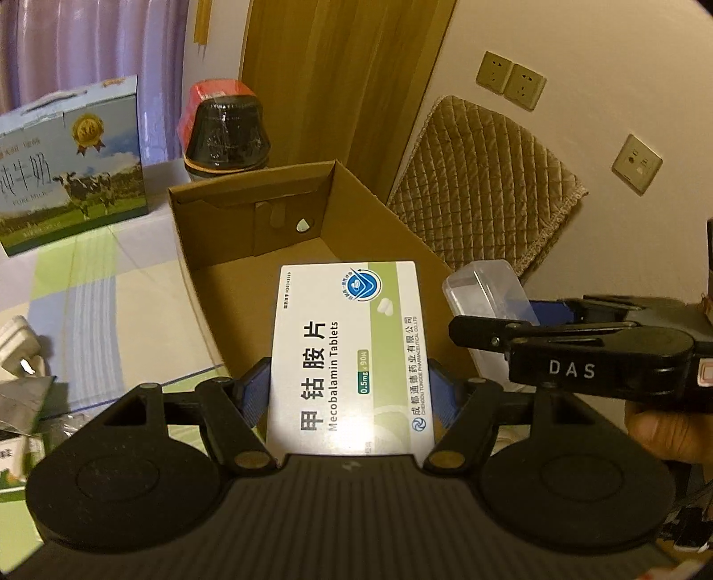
**Question:** What's the distance from my viewpoint to the tabletop at pixel (89, 312)?
**Answer:** About 31.0 cm

**Question:** What's the distance from my viewpoint to the open cardboard box at pixel (250, 249)?
**Answer:** About 42.0 cm

**Question:** What's the distance from my viewpoint to the case at pixel (485, 290)?
**Answer:** About 19.9 cm

**Question:** What's the distance from my viewpoint to the red lid at pixel (194, 102)?
**Answer:** About 37.8 cm

